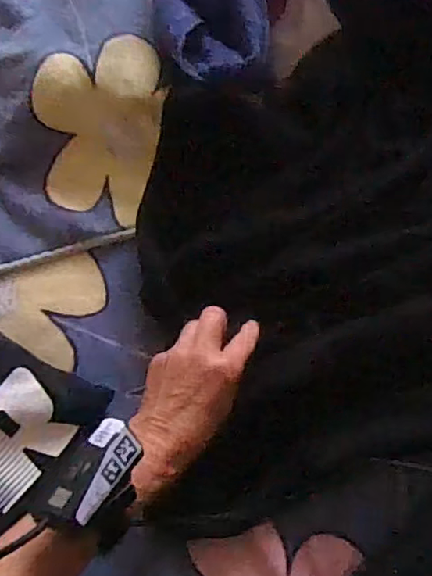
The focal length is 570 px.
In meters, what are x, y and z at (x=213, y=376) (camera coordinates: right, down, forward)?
(0.001, 0.070, 0.464)

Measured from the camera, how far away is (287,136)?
57.6cm

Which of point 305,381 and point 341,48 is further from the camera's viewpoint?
point 341,48

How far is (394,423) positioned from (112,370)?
0.871 feet

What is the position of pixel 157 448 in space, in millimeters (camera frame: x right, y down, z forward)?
(-40, 120, 446)

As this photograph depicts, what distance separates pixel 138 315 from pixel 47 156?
20.6 cm

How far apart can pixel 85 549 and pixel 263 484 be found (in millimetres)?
173

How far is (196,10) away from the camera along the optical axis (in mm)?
568

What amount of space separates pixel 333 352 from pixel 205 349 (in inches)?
4.98

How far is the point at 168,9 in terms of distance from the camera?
0.58m

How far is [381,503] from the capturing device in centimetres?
48.5

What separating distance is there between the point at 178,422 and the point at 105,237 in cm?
23.3

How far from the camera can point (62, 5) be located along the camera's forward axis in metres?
0.65

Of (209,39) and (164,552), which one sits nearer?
(164,552)

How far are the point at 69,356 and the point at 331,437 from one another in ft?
0.85

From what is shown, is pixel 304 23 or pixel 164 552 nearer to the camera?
pixel 164 552

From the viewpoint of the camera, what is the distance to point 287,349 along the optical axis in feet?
1.74

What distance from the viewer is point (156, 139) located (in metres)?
0.59

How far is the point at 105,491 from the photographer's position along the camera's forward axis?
0.38 metres

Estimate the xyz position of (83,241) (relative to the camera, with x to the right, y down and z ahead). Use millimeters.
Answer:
(-130, -49, 618)

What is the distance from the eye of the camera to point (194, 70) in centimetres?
56.9
